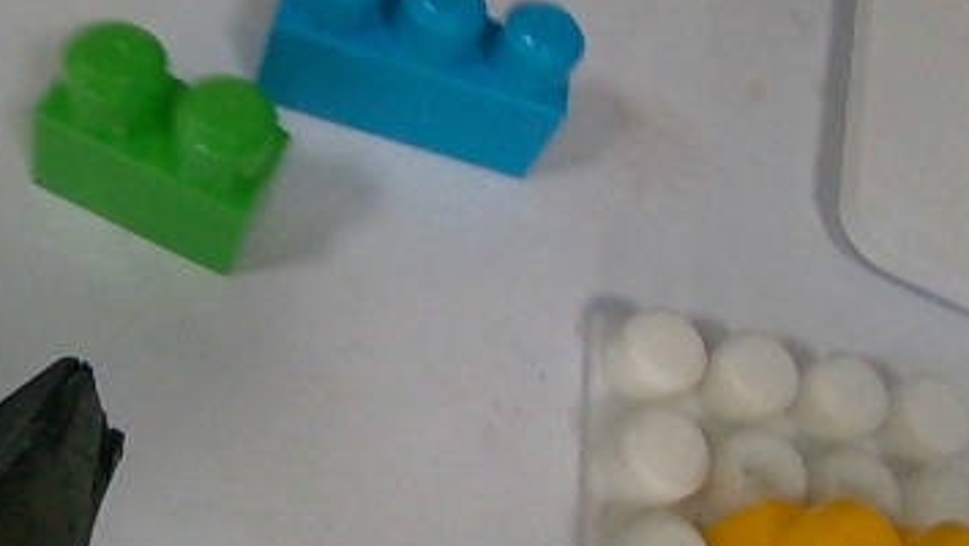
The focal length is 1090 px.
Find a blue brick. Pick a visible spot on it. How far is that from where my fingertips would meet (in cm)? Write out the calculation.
Where the fingertips would meet: pixel (547, 402), depth ≈ 10.2 cm
Blue brick: pixel (413, 64), depth ≈ 32.7 cm
Forward = object depth - fingertip depth = 32.7 - 10.2 = 22.5 cm
Right of the fingertips ≈ -1.7 cm
Down from the fingertips ≈ -6.0 cm
Total distance = √(forward² + right² + down²) = √(22.5² + (-1.7)² + (-6.0)²) = 23.3 cm
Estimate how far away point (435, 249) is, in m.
0.347
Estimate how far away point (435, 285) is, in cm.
34.0
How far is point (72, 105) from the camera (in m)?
0.275
